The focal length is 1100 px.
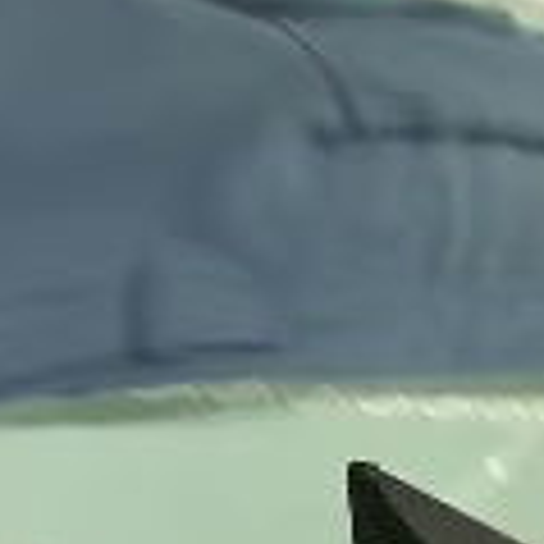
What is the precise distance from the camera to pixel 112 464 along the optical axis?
0.361 meters

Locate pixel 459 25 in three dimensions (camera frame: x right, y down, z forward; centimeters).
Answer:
(7.4, -9.8, 45.4)

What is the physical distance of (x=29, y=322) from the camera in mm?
341

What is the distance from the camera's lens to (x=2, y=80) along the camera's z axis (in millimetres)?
334

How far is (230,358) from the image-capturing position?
390 millimetres

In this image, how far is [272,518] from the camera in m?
0.403

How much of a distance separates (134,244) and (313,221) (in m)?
0.077

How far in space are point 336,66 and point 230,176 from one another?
0.207 feet

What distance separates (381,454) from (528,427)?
0.085 metres

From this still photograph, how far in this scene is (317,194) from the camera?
41.2 cm

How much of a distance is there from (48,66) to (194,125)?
0.058 m

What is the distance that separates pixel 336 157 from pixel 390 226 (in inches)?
1.50

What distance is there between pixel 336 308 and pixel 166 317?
7.6 cm

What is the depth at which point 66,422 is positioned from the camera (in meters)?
0.350

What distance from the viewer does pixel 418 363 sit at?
44.7 centimetres

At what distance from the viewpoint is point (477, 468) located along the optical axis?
47.0 cm

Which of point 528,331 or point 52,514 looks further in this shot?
point 528,331

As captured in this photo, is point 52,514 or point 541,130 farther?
point 541,130

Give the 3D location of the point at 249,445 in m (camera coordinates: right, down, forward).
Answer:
(-0.008, 0.063, 0.396)

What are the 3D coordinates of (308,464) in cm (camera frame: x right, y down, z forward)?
(1.4, 7.2, 41.3)
